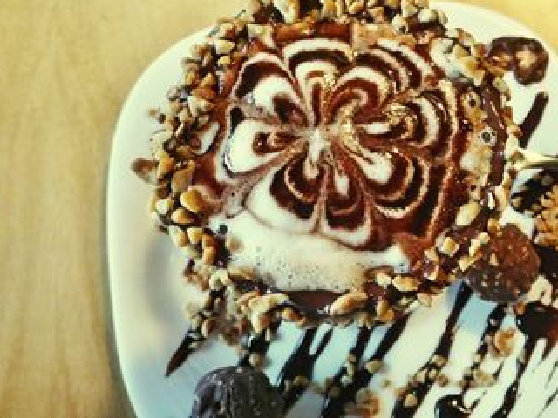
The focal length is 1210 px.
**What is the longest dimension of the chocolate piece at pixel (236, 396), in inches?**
1.1 inches

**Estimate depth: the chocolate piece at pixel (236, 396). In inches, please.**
14.9 inches

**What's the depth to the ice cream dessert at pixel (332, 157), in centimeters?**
36.9 centimeters

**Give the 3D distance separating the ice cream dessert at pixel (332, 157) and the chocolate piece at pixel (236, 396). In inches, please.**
3.2 inches

